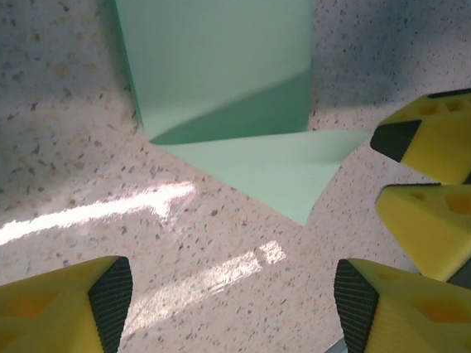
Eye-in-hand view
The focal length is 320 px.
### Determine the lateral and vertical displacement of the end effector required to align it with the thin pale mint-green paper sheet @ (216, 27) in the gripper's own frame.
0.3 inches left / 2.3 inches up

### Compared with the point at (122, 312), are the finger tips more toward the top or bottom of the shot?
top

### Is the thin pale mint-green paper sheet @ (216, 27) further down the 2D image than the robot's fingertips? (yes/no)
no

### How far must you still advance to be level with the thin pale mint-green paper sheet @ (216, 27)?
approximately 2.9 inches

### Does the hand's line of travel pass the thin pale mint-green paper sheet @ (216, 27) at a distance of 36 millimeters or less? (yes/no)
no

